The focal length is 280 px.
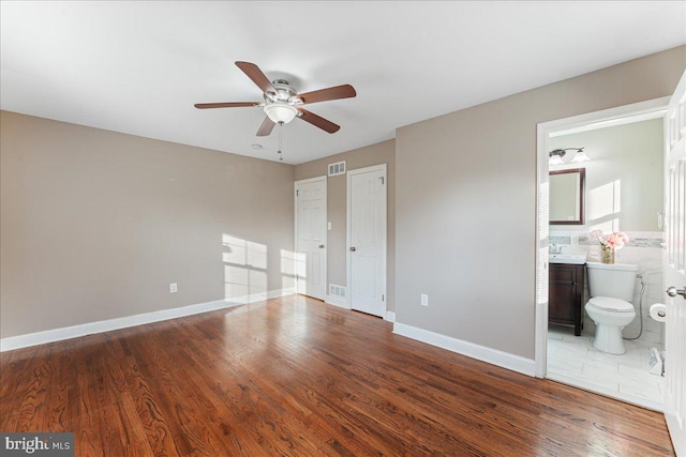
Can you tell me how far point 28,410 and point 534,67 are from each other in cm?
439

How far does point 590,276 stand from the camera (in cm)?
320

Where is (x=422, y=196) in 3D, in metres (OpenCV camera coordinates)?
(0.91, -0.36, 3.20)

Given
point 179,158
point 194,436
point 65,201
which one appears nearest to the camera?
point 194,436

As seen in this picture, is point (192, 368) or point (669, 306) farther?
point (192, 368)

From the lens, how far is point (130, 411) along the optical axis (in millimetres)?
1964

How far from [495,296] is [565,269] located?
1255 millimetres

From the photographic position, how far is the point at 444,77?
227 cm

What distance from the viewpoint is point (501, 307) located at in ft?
8.59

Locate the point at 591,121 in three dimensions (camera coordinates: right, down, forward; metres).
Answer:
(1.92, -0.83, 2.18)

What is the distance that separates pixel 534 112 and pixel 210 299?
4.61 meters

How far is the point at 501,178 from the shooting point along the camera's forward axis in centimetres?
262

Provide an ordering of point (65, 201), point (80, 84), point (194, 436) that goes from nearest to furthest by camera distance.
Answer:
point (194, 436) → point (80, 84) → point (65, 201)

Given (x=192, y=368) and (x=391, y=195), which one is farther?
(x=391, y=195)

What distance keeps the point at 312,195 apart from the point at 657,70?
4179 mm

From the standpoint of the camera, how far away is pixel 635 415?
191cm

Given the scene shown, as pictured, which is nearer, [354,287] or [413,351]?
[413,351]

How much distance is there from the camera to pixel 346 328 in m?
3.58

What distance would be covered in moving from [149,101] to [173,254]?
2.12m

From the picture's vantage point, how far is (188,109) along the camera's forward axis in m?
2.87

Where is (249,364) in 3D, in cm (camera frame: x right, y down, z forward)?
(-88, 127, 263)

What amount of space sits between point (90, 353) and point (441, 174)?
13.3 feet

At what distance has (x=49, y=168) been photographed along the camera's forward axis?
313 cm
